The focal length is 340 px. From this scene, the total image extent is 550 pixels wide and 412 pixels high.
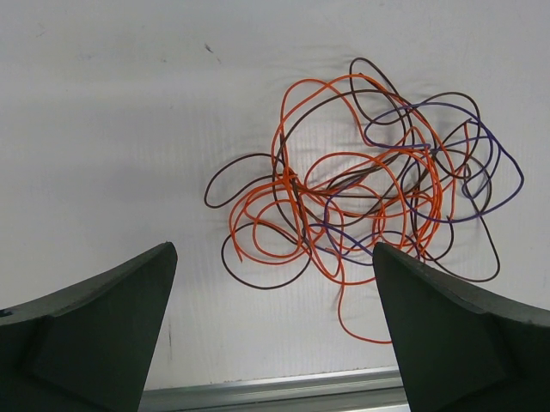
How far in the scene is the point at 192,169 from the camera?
0.26 meters

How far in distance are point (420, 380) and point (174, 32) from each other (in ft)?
0.84

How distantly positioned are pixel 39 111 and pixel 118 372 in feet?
0.73

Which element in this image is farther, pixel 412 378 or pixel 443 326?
pixel 412 378

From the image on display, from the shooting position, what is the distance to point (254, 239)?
0.27 meters

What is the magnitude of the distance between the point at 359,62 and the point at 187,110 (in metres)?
0.14

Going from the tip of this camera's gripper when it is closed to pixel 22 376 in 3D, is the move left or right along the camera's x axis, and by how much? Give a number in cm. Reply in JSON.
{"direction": "left", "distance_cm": 4.3}

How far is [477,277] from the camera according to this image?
29.1 centimetres

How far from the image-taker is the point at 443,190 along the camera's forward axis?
27.4 centimetres

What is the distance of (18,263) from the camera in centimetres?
25.8

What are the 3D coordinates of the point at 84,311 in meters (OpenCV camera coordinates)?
(-0.044, 0.023, 0.081)

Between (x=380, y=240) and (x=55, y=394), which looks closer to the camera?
(x=55, y=394)

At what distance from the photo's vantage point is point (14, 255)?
0.26 meters

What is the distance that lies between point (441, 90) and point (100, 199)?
27.9 cm

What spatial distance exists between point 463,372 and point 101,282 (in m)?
0.10

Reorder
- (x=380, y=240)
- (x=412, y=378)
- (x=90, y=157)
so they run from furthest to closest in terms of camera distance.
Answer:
(x=380, y=240), (x=90, y=157), (x=412, y=378)

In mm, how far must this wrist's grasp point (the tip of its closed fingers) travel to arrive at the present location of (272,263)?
127

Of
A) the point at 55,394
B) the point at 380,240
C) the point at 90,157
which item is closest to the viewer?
the point at 55,394

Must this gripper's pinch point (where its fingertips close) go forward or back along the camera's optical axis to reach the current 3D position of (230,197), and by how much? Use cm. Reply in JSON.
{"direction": "forward", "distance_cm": 11.3}

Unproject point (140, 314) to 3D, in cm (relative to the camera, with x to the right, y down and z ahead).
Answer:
(-4.2, 3.4, 11.3)

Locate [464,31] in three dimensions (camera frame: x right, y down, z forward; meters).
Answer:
(0.156, -0.143, 0.253)

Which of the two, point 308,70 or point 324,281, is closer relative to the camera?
point 308,70

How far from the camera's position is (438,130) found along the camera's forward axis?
265mm

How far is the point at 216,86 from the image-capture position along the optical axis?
0.25 metres

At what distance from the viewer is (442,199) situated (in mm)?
267

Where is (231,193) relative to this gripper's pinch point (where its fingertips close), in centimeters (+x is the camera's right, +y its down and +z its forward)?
(-2.5, -3.3, 11.2)

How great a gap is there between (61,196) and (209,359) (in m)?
0.17
